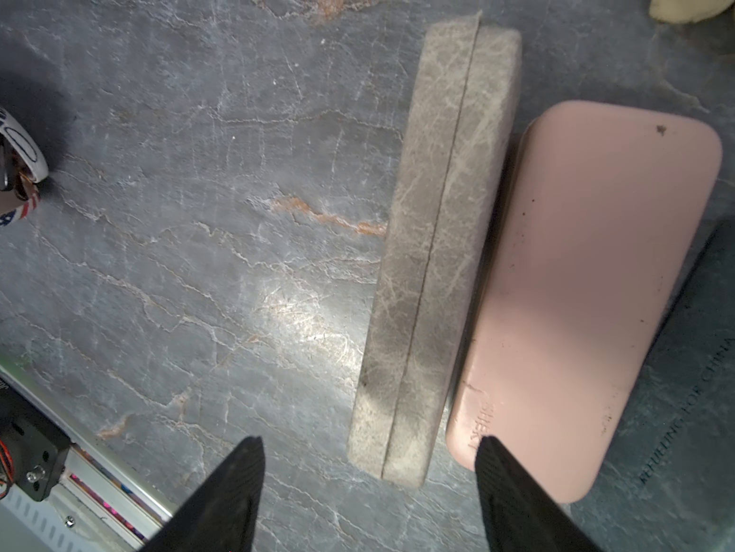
Operator: I'm wondering whether the grey block at (491, 89) is less wide than 3 cm.
[1] Yes
[2] No
Robot: [1] Yes
